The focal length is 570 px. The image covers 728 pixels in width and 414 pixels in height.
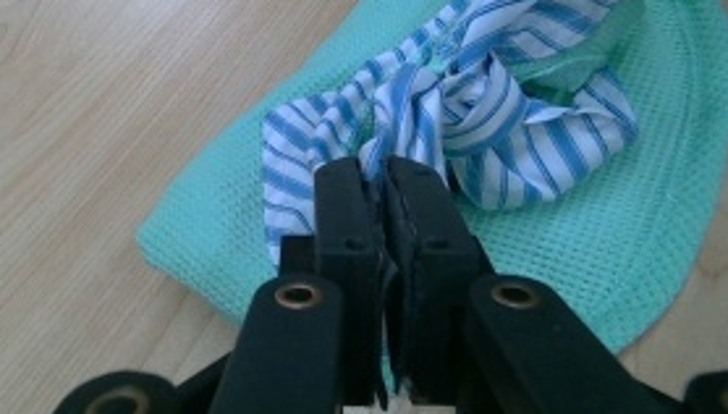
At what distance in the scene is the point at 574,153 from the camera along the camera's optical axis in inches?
6.37

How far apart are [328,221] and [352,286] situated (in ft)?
0.038

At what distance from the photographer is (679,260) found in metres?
0.163

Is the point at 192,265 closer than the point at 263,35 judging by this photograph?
Yes

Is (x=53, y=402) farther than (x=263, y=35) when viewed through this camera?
No

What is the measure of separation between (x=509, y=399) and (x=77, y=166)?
18.5 centimetres

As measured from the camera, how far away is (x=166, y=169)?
194 millimetres

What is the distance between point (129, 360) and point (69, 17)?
0.504 feet

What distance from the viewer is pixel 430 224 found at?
80 millimetres

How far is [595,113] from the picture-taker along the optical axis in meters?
0.165

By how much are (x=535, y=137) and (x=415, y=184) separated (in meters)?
0.080

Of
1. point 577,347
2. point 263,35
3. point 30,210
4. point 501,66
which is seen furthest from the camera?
point 263,35

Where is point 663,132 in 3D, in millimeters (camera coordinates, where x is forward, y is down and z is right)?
(176, -22, 89)

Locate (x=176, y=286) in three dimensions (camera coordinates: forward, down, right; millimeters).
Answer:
(175, 25, -59)

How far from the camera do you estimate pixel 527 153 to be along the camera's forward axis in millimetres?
158

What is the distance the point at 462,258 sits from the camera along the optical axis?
2.96 inches

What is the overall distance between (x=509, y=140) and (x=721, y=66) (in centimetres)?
7.9

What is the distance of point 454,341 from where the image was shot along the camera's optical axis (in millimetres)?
78

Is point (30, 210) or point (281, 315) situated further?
point (30, 210)

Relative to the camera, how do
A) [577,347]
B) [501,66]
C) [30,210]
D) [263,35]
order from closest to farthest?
1. [577,347]
2. [501,66]
3. [30,210]
4. [263,35]

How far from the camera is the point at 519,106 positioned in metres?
0.150

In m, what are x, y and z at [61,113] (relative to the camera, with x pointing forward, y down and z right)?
(0.209, -0.036, -0.117)

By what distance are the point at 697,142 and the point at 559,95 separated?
43mm
